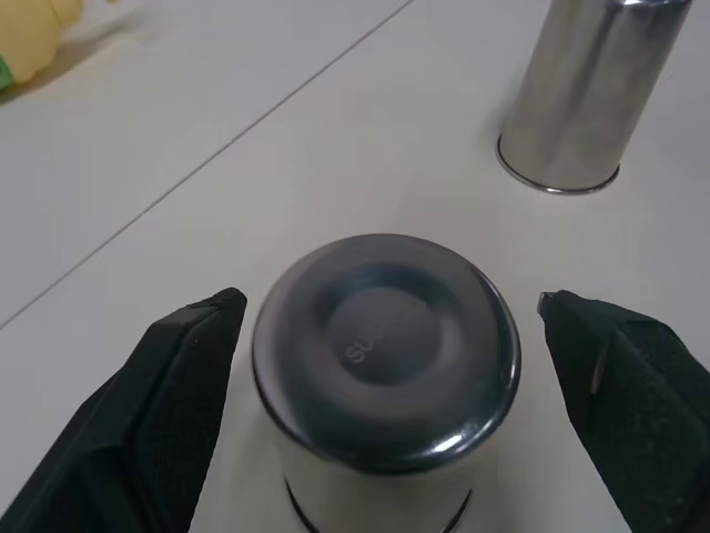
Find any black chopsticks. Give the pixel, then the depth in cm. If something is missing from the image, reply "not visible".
not visible
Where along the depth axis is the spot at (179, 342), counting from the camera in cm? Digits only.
6.9
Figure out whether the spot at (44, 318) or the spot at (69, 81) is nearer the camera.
spot at (44, 318)
